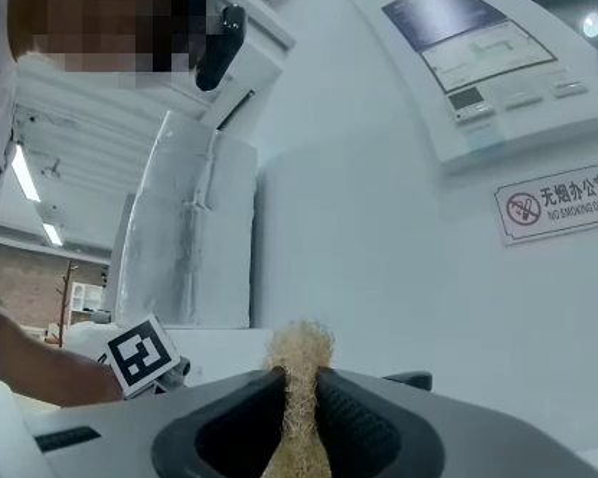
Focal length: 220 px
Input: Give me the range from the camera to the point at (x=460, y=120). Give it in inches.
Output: 14 inches.
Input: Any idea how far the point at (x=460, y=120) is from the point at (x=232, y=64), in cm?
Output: 126 centimeters.
